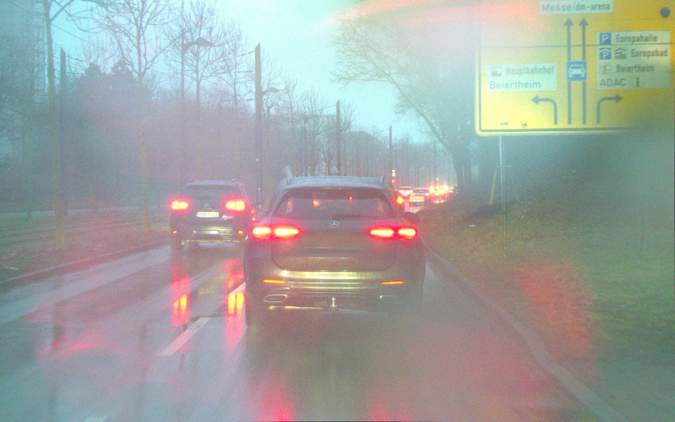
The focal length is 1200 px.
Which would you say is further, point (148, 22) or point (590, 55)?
point (148, 22)

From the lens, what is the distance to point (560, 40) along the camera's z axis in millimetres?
20588

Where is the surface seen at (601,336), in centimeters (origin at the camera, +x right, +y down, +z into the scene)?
(253, 122, 1143)

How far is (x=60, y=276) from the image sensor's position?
19937mm

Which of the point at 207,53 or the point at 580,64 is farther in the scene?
the point at 207,53

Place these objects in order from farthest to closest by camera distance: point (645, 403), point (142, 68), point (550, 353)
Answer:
point (142, 68)
point (550, 353)
point (645, 403)

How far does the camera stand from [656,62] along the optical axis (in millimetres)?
20408

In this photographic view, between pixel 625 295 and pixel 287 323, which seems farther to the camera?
pixel 625 295

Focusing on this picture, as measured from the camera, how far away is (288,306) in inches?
449

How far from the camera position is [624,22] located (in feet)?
67.1

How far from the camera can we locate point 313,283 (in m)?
11.5

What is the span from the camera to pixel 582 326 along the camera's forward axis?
38.8 feet

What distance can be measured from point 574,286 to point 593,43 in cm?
637

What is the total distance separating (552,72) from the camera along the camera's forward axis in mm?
20635

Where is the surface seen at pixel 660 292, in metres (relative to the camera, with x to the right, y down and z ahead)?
(3.90, 1.02, 14.43)

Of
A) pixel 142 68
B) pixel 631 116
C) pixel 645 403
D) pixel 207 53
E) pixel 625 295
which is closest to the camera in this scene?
pixel 645 403

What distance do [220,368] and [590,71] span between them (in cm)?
1138

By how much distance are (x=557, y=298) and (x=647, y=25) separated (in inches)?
314

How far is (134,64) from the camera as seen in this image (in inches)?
1354

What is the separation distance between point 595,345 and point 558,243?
48.9 ft

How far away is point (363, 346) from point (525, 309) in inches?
106

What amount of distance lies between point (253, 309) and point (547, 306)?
3838 millimetres

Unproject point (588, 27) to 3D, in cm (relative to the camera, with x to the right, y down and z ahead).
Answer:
(432, -304, 2054)
